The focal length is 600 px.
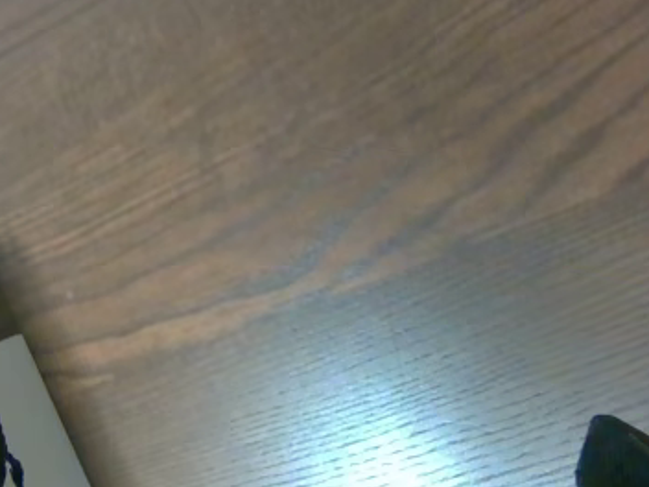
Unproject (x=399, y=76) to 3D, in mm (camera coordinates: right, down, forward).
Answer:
(35, -79, 284)

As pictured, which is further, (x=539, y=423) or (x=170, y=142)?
(x=170, y=142)

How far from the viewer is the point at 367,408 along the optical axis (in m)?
0.31

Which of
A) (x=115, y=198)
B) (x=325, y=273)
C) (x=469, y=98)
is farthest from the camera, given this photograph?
(x=115, y=198)

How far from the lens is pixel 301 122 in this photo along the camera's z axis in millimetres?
298

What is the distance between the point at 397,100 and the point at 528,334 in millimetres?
127

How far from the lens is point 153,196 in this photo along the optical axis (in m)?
0.32

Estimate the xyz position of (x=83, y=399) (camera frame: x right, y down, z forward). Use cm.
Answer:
(-14.5, 9.4, 35.2)

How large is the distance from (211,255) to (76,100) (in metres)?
0.12

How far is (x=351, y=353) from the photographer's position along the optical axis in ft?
1.02

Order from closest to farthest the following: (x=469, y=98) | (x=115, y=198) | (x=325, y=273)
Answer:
(x=469, y=98)
(x=325, y=273)
(x=115, y=198)

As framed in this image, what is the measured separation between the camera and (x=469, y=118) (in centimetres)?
28.0

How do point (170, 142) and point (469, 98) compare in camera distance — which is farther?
point (170, 142)

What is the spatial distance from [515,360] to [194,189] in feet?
0.60

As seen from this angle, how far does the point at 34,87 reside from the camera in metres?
0.33

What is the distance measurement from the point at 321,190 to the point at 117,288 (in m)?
0.13

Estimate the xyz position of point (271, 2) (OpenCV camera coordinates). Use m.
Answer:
(-0.026, -0.119, 0.293)

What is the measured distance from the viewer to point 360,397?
312 millimetres

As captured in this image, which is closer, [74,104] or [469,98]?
[469,98]

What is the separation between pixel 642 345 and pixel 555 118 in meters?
0.11

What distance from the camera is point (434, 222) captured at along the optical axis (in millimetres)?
290

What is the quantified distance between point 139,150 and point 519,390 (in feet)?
0.76

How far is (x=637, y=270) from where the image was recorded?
10.77 inches
